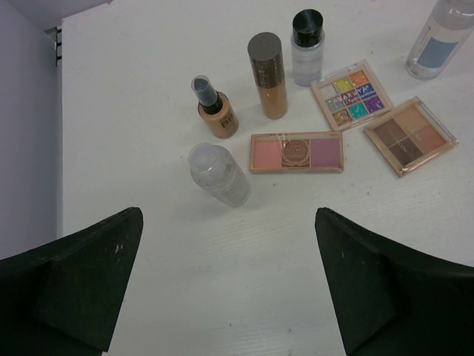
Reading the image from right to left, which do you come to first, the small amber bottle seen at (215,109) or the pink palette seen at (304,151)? The pink palette.
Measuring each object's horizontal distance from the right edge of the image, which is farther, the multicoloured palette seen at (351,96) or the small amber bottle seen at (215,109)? The small amber bottle.
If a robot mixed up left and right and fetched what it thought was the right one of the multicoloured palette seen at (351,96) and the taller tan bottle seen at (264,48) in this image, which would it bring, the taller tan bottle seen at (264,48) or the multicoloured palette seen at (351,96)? The taller tan bottle.
